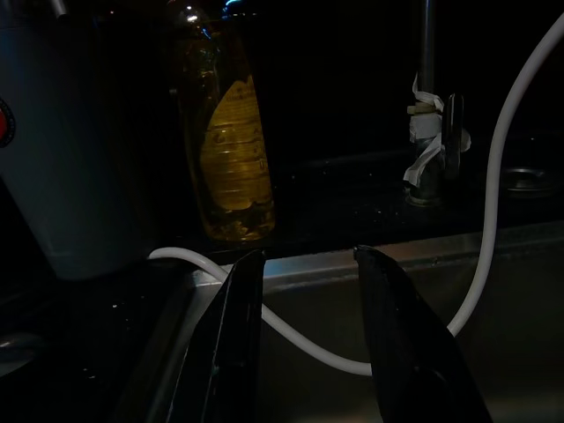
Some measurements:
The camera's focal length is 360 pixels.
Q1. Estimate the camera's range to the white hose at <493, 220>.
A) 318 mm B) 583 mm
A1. A) 318 mm

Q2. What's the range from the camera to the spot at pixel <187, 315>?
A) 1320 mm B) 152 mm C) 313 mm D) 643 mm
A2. C) 313 mm

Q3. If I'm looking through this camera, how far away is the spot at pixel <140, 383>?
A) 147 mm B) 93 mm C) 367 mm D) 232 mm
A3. D) 232 mm

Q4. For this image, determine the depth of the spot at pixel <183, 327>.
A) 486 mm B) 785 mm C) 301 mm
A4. C) 301 mm

